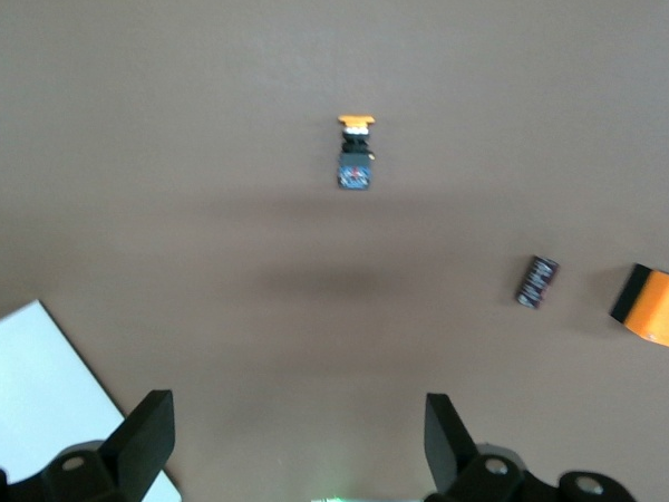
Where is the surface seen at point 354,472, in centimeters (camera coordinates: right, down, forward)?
(2.9, 32.7, 63.8)

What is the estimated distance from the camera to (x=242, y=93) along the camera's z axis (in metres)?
0.484

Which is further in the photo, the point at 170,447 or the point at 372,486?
the point at 372,486

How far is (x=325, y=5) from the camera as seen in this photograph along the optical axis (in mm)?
458

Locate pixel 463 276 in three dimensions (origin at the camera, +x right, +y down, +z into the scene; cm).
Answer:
(16.4, 3.2, 55.0)

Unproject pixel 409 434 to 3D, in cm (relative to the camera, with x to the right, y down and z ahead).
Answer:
(10.8, 26.3, 62.0)

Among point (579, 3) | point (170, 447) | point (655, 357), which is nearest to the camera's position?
point (170, 447)

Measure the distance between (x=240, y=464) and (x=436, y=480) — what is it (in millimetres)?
580

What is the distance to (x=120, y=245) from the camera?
0.535 meters

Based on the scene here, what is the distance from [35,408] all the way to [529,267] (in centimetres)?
60.9

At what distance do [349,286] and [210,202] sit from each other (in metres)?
0.201

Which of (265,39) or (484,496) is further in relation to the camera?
(265,39)

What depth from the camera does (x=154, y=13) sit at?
1.507ft

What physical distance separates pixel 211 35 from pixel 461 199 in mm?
340

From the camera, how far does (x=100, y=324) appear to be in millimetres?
565

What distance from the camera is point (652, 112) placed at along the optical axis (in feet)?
1.620

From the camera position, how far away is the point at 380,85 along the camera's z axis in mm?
483

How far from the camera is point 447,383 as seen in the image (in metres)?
0.596

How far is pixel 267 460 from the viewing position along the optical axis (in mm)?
631

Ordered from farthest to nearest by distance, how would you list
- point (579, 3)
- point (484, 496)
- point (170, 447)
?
point (579, 3) > point (170, 447) > point (484, 496)

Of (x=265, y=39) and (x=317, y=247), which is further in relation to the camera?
(x=317, y=247)

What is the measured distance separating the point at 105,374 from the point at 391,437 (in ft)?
1.347

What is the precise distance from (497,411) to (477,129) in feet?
1.274
